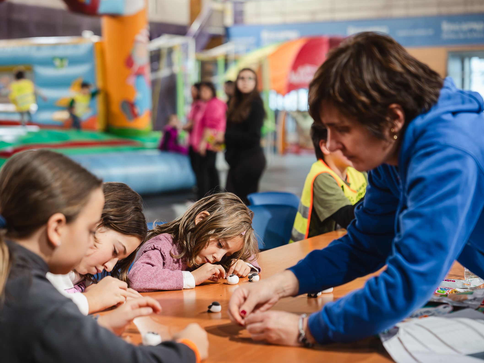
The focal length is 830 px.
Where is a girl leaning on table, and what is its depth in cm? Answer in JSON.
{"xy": [198, 246], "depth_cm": 226.0}
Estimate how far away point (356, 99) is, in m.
1.745
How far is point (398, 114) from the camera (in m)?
1.767
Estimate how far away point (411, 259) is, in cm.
173.3
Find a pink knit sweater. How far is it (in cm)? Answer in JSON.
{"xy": [160, 266], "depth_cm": 218.6}
